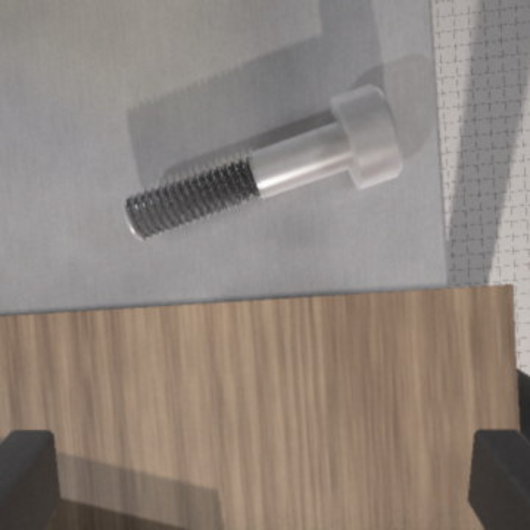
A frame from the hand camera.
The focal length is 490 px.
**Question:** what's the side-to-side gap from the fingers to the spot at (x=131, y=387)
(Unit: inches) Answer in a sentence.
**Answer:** To be in line with the spot at (x=131, y=387), the fingertips should slide 2.4 in left.

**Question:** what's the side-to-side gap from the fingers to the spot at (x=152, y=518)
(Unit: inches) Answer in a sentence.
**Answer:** To be in line with the spot at (x=152, y=518), the fingertips should slide 2.1 in left.

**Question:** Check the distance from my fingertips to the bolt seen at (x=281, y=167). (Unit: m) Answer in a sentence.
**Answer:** The Euclidean distance from the gripper fingertips to the bolt seen at (x=281, y=167) is 0.120 m.

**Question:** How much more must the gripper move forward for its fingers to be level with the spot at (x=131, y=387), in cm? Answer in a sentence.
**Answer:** The spot at (x=131, y=387) lies ahead of the gripper tips, along the gripper axis, by 12.1 cm.

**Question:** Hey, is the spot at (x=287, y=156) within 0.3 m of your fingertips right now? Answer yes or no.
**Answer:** yes

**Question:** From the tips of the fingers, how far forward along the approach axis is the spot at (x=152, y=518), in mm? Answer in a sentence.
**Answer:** Counting only the direction the gripper points, the spot at (x=152, y=518) is ahead of the jaw tips by 111 mm.

